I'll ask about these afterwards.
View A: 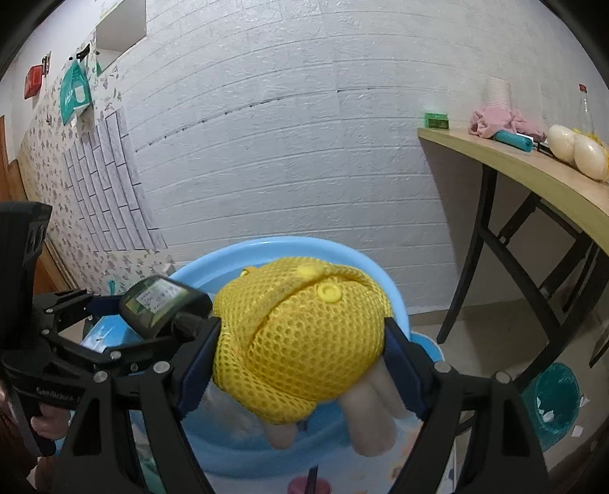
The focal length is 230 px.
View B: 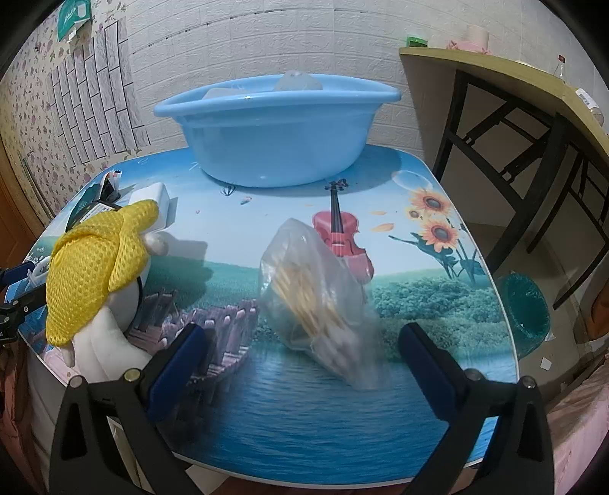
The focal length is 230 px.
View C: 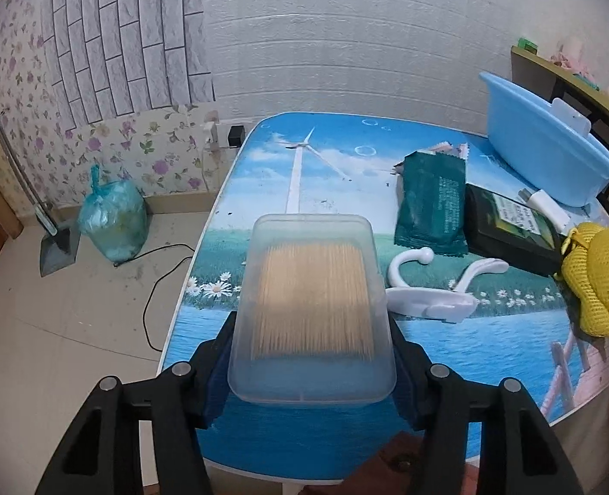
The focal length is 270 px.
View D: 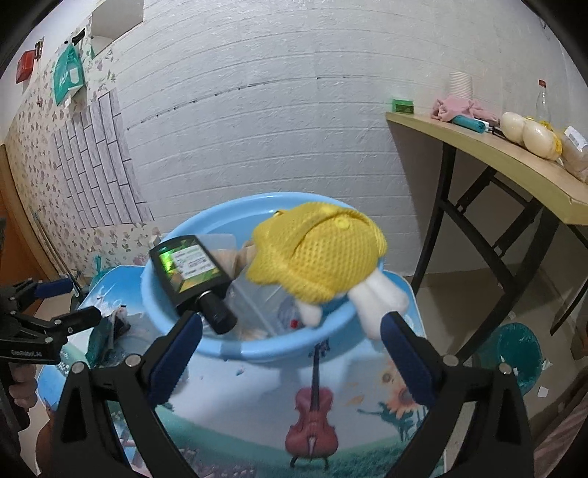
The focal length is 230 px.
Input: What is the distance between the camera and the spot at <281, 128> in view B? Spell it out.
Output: Fourteen centimetres.
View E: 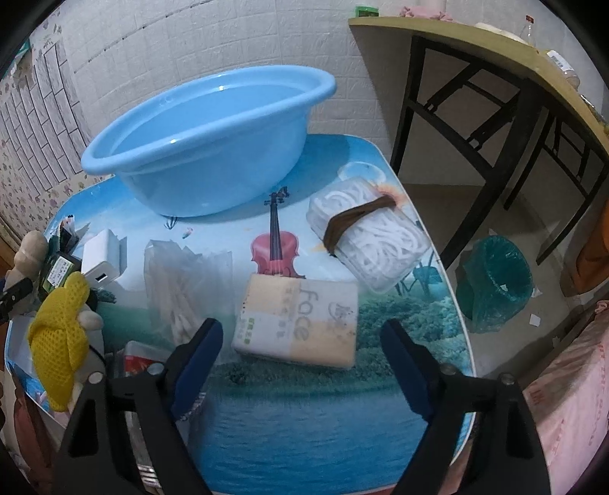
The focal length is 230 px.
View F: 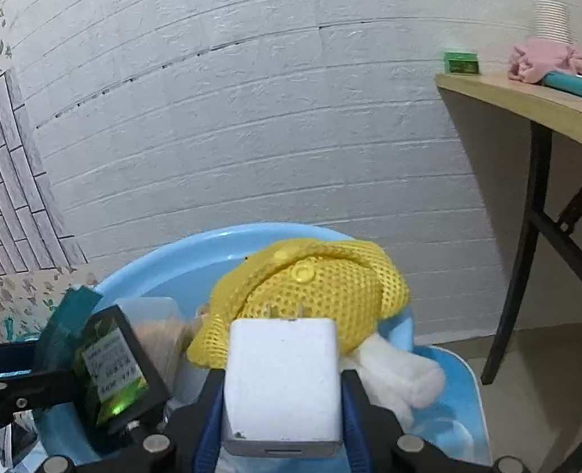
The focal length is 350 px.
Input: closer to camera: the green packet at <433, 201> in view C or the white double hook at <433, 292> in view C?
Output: The white double hook.
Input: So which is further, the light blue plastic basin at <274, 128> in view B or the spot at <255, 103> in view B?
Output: The light blue plastic basin at <274, 128> in view B.
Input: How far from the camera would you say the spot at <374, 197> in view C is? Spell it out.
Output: Nineteen centimetres.
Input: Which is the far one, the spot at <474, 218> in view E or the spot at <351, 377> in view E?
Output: The spot at <474, 218> in view E.
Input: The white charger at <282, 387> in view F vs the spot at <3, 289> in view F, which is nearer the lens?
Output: The white charger at <282, 387> in view F.
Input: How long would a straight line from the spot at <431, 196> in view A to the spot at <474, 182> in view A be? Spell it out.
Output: Sixteen centimetres.
